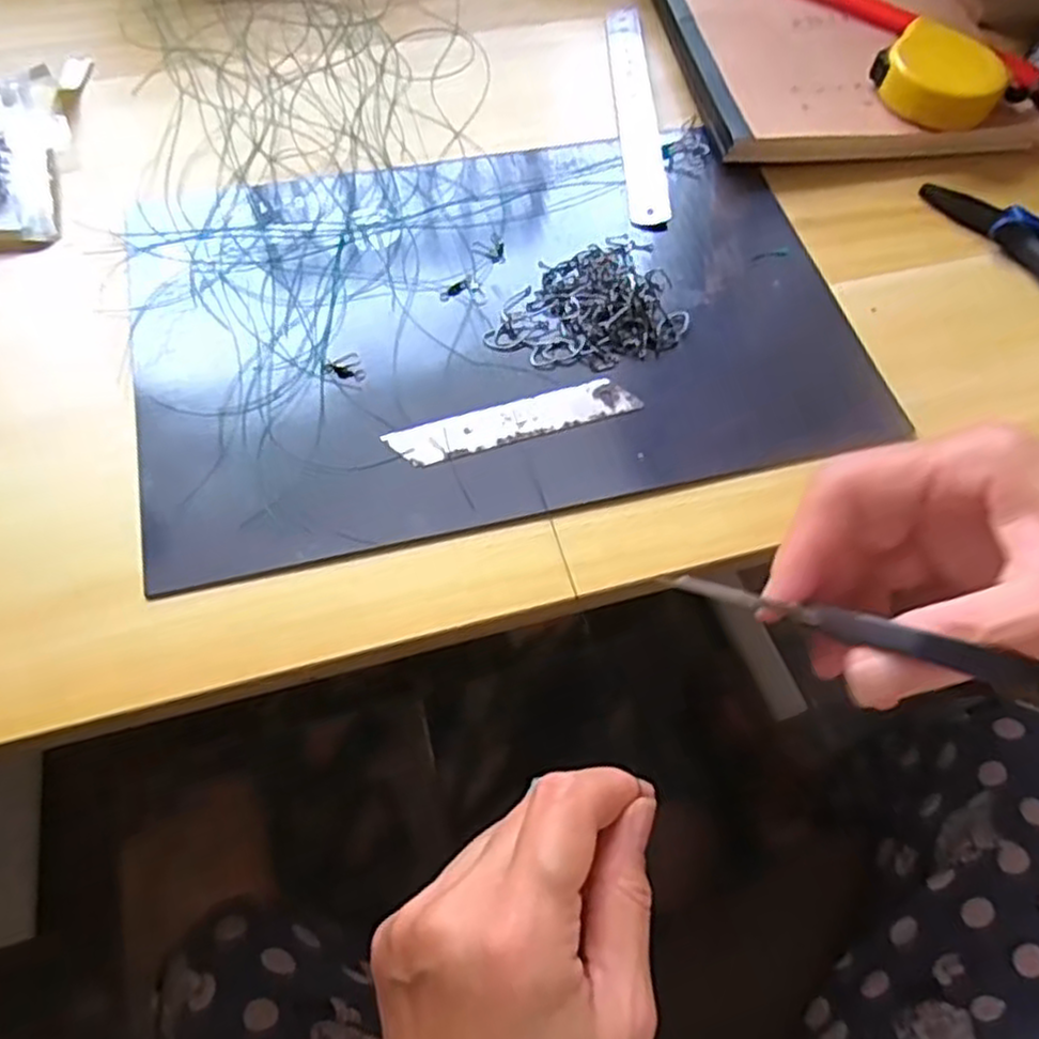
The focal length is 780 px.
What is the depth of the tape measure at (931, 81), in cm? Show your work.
Edges: (881, 50), (995, 107)
Real size ≈ 6.4 cm
Size in pixels = sqrt((995 - 881)^2 + (107 - 50)^2) = 127 px
Distance = focal length * real size / size in pixels = 780 * 6.4 / 127 = 39.3 cm
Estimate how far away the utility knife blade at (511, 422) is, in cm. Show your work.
Edges: (394, 452), (629, 392)
Real size ≈ 9.7 cm
Size in pixels = sqrt((629 - 394)^2 + (452 - 392)^2) = 243 px
Distance = focal length * real size / size in pixels = 780 * 9.7 / 243 = 31.1 cm
